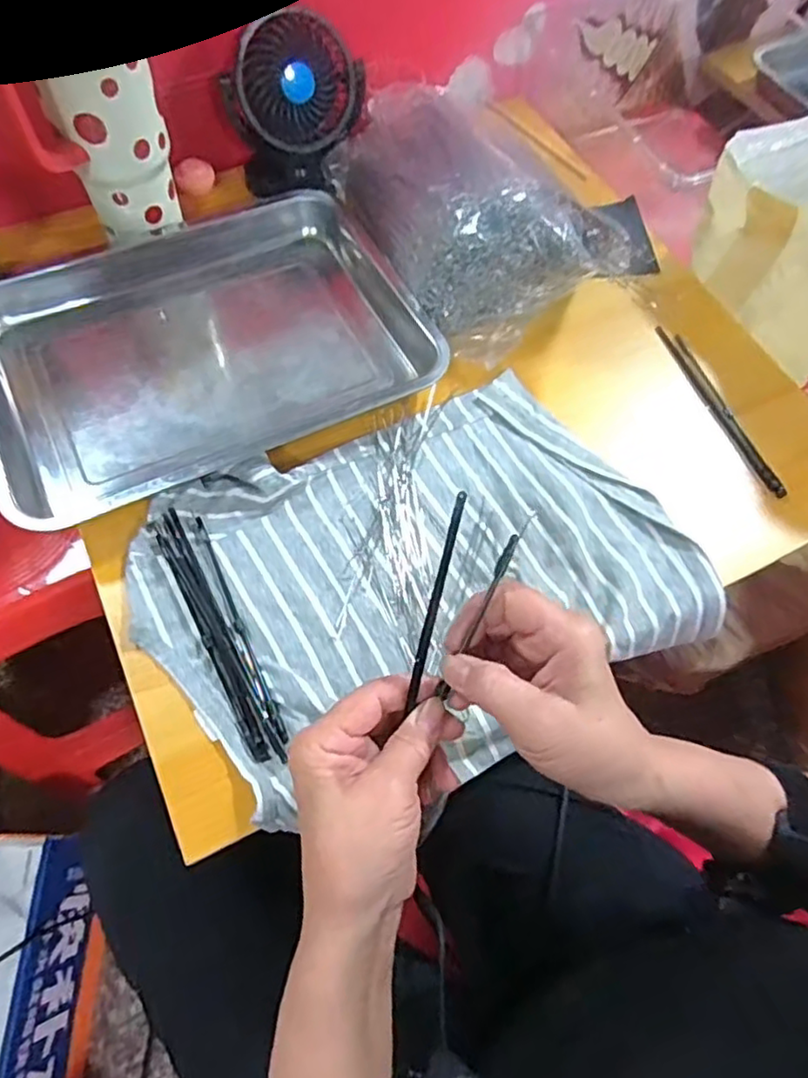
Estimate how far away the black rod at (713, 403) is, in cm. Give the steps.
Edge pixels: (661, 326), (781, 499)
Actual size ≈ 18.0 cm
Size in the image = sqrt((781 - 661)^2 + (499 - 326)^2) = 211 px
Focal length ≈ 640 px
Depth = focal length * actual size / size in the image = 640 * 18.0 / 211 = 54.6 cm
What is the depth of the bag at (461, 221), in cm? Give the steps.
Edge pixels: (380, 93), (545, 309)
Actual size ≈ 24.1 cm
Size in the image = sqrt((545 - 380)^2 + (309 - 93)^2) = 272 px
Depth = focal length * actual size / size in the image = 640 * 24.1 / 272 = 56.7 cm
